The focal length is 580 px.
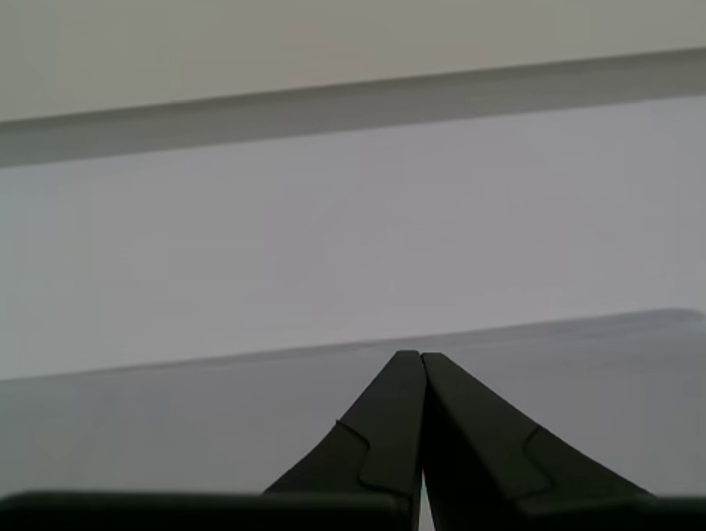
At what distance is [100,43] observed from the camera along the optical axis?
410mm

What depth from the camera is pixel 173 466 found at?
1.557 ft

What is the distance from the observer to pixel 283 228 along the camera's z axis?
528 mm

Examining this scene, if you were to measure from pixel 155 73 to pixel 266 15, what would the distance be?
0.091m

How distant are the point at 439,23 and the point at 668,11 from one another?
6.24 inches

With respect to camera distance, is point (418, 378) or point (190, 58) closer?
point (418, 378)

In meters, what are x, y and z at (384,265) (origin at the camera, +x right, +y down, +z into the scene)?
(0.030, 0.000, 0.550)

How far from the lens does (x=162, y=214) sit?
519 mm

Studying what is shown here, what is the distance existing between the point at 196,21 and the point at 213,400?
0.325 meters

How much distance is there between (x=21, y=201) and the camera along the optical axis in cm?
51.6

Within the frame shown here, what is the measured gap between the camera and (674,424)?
46.4cm

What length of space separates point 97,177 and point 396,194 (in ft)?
0.848

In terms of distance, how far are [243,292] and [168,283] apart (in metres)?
0.069

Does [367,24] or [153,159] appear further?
[153,159]

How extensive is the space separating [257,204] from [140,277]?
134mm

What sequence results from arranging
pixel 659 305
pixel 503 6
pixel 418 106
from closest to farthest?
pixel 503 6, pixel 418 106, pixel 659 305

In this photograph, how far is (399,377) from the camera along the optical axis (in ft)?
0.310

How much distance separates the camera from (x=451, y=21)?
398 millimetres

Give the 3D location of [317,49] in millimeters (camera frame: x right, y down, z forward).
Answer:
(-25, -151, 408)

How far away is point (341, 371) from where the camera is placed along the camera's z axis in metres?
0.559

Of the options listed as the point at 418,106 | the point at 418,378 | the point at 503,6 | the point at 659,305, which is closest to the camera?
the point at 418,378

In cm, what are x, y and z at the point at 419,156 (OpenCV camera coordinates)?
(5.7, -9.2, 49.3)
